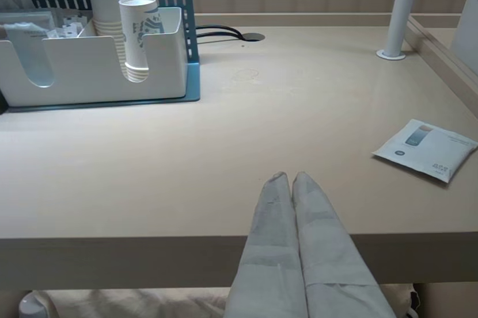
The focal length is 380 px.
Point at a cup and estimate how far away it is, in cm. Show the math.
Location: (139, 12)
Opposite edges: (124, 33), (164, 28)
Size in the image = √((164 − 124)² + (33 − 28)²) = 40 px
Physical size ≈ 5.7 cm
Depth = focal length × physical size ÷ size in the image = 380 × 5.7 ÷ 40 = 54.1 cm
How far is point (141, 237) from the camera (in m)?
0.381
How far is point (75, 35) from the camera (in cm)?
53.7
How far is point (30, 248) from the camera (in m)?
0.391
